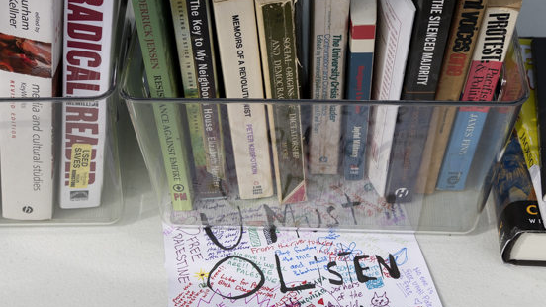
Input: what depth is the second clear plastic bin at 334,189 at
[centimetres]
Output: 67.8
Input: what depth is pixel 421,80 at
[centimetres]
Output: 60.9
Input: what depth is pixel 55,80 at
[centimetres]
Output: 61.7
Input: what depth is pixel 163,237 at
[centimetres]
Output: 70.3
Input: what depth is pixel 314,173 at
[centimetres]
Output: 66.7
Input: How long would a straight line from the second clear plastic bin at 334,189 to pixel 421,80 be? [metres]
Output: 0.119
